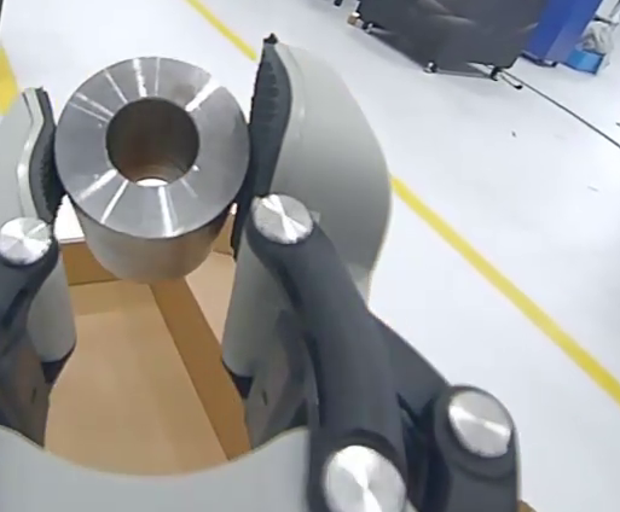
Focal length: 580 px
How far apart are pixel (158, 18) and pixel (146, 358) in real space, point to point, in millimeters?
2509
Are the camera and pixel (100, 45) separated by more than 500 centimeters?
no
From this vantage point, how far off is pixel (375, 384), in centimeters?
7.7
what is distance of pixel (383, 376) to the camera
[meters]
0.079
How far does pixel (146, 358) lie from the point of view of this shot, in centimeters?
60.0
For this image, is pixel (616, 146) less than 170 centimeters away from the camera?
no
